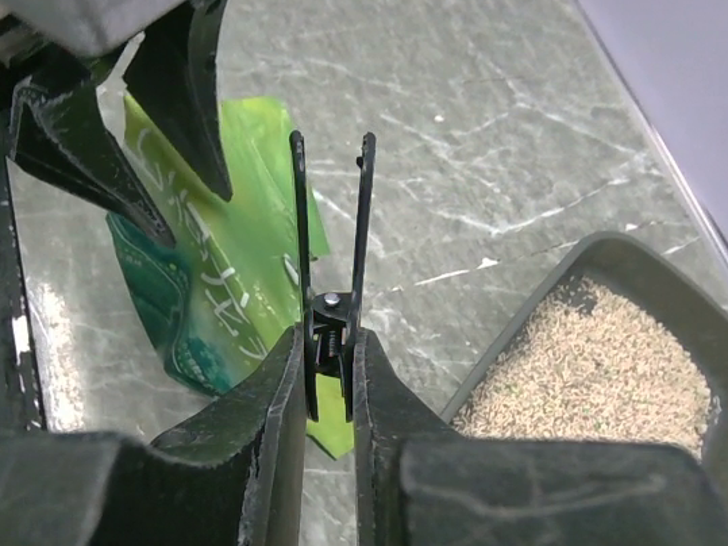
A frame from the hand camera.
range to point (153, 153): 11.3 inches
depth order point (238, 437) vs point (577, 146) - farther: point (577, 146)
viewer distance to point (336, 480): 17.0 inches
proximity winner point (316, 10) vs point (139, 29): point (139, 29)
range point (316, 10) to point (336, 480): 20.1 inches
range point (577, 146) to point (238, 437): 25.7 inches
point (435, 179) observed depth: 22.5 inches
